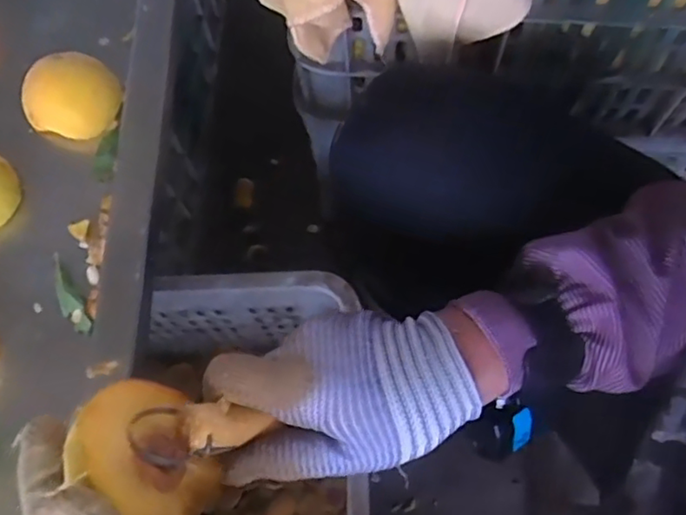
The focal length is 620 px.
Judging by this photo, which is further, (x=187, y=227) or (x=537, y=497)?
(x=187, y=227)

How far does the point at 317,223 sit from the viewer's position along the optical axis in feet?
2.844

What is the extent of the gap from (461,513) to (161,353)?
0.415 metres

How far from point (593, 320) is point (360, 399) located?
4.96 inches

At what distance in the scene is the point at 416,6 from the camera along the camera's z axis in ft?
1.335

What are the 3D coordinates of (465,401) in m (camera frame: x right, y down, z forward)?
(0.061, 0.071, 0.304)

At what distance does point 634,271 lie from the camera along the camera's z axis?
12.69 inches

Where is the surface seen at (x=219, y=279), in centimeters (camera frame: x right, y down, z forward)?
(-10.9, 1.9, 54.4)

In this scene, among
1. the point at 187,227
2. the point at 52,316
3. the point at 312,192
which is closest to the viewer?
the point at 52,316

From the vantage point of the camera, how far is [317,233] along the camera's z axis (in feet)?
2.836

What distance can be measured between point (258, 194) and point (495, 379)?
2.079 feet

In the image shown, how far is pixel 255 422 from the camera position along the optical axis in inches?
11.54

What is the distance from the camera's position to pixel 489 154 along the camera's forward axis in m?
0.384

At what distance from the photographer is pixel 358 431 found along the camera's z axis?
0.941 ft

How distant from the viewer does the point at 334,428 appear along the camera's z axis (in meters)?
0.288

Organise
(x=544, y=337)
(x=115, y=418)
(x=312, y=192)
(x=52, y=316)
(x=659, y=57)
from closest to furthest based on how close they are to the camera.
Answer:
(x=115, y=418)
(x=544, y=337)
(x=52, y=316)
(x=659, y=57)
(x=312, y=192)

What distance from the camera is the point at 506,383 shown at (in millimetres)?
312

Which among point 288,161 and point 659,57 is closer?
point 659,57

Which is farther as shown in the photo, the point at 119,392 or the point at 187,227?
the point at 187,227

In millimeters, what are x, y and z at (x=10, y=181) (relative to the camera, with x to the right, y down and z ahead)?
(-240, -55, 449)

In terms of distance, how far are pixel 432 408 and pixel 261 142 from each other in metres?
0.670

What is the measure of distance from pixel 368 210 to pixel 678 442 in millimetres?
225

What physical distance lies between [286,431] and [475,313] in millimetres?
113
